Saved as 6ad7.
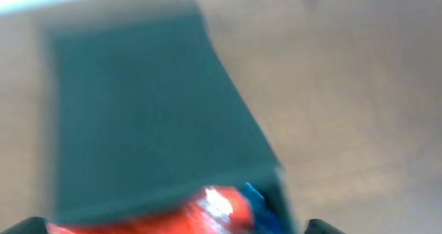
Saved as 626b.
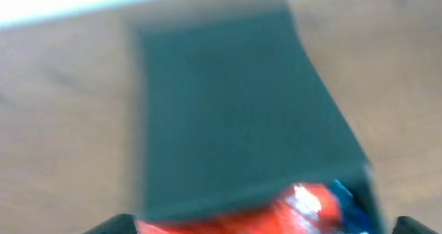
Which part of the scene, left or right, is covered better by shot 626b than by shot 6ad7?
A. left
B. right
A
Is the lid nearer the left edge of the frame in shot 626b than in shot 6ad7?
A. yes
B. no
B
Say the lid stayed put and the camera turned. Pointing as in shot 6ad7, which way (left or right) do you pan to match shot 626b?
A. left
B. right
A
